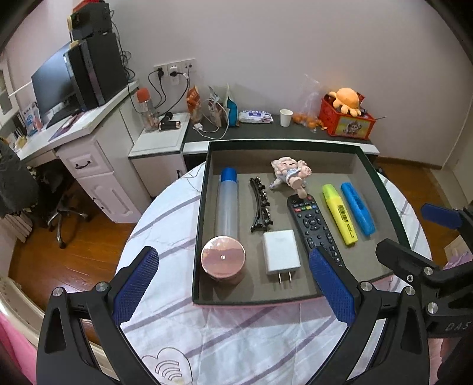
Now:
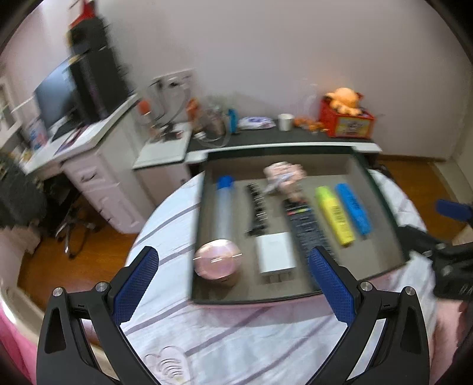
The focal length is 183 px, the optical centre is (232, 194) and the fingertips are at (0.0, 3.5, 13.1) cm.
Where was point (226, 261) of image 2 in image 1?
[232, 259]
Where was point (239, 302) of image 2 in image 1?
[243, 303]
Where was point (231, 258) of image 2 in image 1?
[237, 256]
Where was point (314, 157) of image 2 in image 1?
[320, 154]
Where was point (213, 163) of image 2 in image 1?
[217, 154]
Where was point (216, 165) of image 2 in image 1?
[220, 156]
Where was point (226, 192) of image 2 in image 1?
[230, 185]
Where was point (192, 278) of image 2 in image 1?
[194, 276]
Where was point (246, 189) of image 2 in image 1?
[250, 183]
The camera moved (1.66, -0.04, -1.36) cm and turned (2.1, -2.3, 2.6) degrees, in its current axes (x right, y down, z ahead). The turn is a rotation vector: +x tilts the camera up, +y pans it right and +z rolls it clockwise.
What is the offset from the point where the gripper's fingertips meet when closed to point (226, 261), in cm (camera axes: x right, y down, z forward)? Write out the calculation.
In image 1: (232, 259)
Lens distortion: small
Corrected for the turn = (232, 259) rotated by (-2.1, 2.3, -2.6) degrees = (243, 266)
Disparity in x = 243 - 226 = 17 px
Pixels from centre = 243 - 232 = 11 px
Depth = (focal length * move right - pixels from centre * move ahead) / disparity = (183 * 1.66 - 11 * (-1.36)) / 17 = (303.78 - (-14.96)) / 17 = 318.74 / 17 = 18.7 cm
Right of the camera ~ -0.6 cm
Down from the camera ~ 7.2 cm
From the fingertips = (right, down, depth) - fingertips = (-0.6, 7.2, 18.7) - (0.0, 3.5, 13.1) = (-0.6, 3.7, 5.6) cm
Between the fingers? no
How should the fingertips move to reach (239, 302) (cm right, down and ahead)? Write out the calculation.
In image 1: (243, 303)
Lens distortion: too large to triangulate
Estimated depth ~ 15.5 cm
Right of the camera ~ 0.7 cm
Down from the camera ~ 10.4 cm
From the fingertips = (right, down, depth) - fingertips = (0.7, 10.4, 15.5) - (0.0, 3.5, 13.1) = (0.7, 6.9, 2.4) cm
Between the fingers? no
